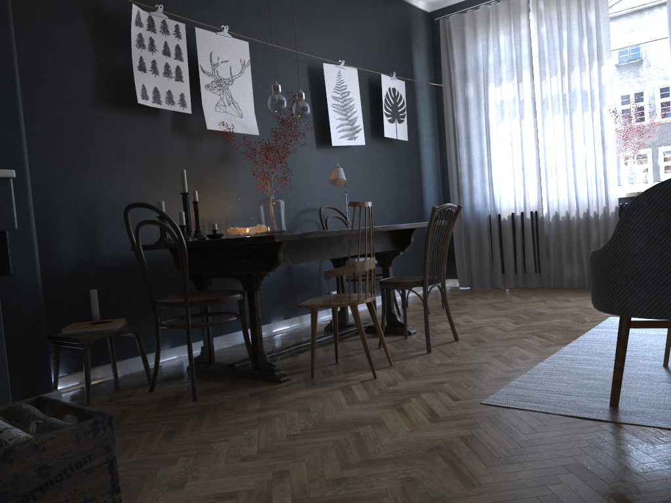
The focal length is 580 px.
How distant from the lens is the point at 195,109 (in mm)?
3768

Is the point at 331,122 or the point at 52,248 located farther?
the point at 331,122

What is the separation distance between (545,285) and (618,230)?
3761mm

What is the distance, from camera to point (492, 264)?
19.3ft

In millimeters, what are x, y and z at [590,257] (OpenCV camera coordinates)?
(939, -14, 2137)

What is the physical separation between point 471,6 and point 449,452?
528 cm

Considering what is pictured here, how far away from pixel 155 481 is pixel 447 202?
5.00 m

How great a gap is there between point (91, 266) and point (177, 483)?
1.79m

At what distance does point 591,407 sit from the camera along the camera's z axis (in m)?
2.12

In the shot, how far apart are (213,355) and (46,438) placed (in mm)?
1895

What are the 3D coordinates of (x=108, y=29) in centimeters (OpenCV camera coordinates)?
(-129, -132, 330)

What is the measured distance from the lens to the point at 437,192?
6.24 metres

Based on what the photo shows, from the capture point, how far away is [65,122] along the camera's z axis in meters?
3.10

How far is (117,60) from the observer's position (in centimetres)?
335

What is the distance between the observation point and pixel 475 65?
5748 millimetres

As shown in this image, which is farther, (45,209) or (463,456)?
(45,209)

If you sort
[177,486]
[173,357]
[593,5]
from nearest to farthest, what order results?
1. [177,486]
2. [173,357]
3. [593,5]

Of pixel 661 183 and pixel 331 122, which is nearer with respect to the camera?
pixel 661 183

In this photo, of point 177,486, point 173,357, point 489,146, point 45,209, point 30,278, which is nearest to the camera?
point 177,486

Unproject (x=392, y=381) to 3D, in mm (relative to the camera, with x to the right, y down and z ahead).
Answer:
(263, 561, 2701)

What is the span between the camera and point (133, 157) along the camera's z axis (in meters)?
3.41

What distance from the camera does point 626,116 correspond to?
17.4ft

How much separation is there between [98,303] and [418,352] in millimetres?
1799
